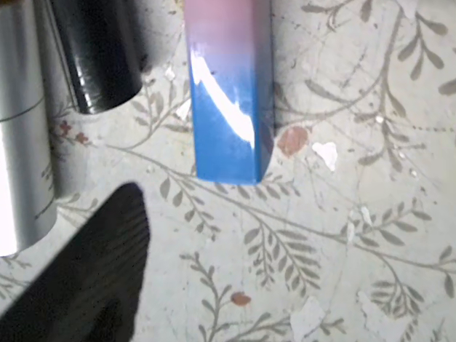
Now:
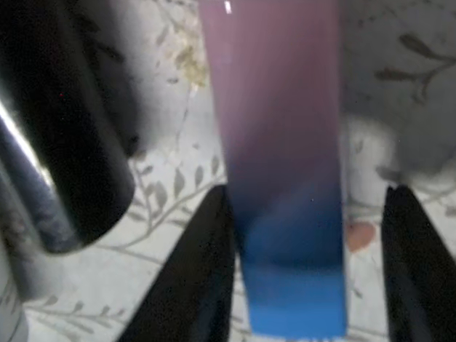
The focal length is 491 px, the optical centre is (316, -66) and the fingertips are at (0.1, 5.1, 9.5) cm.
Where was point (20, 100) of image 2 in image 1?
[78, 4]
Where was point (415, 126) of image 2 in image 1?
[330, 48]
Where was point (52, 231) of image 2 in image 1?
[86, 95]
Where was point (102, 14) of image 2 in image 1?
out of view
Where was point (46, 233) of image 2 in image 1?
[82, 98]
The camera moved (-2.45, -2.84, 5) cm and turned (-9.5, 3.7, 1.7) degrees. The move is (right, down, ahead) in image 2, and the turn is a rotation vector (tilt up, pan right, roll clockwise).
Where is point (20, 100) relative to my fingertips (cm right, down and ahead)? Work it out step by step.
In image 1: (78, 4)
Lens distortion: small
Without the rotation = (78, 4) rotated by (9.5, -3.7, -1.7) degrees = (41, -69)
Shift in y = -69 − 100 = -169 px
Pixels from centre = -69 − (-66) = -3 px
Depth = (focal length × move down − pixels from centre × move ahead) / shift = (491 × (-2.84) − (-3) × 5) / (-169) = (-1394.44 − (-15)) / (-169) = -1379.44 / (-169) = 8.2 cm
Right of the camera ≈ -4.9 cm
Down from the camera ≈ 2.6 cm
Offset = (right, down, depth) − fingertips = (-4.9, 2.6, 8.2) − (0.1, 5.1, 9.5) = (-5.0, -2.5, -1.3) cm
Between the fingers? no
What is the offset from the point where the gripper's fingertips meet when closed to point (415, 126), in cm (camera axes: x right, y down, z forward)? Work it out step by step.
In image 1: (330, 48)
Lens distortion: small
Without the rotation = (330, 48) rotated by (9.5, -3.7, -1.7) degrees = (300, -35)
Shift in y = -35 − 126 = -161 px
Pixels from centre = -35 − (-66) = 31 px
Depth = (focal length × move down − pixels from centre × move ahead) / shift = (491 × (-2.84) − 31 × 5) / (-161) = (-1394.44 − 155) / (-161) = -1549.44 / (-161) = 9.6 cm
Right of the camera ≈ 1.9 cm
Down from the camera ≈ 3.5 cm
Offset = (right, down, depth) − fingertips = (1.9, 3.5, 9.6) − (0.1, 5.1, 9.5) = (1.8, -1.6, 0.1) cm
Between the fingers? maybe
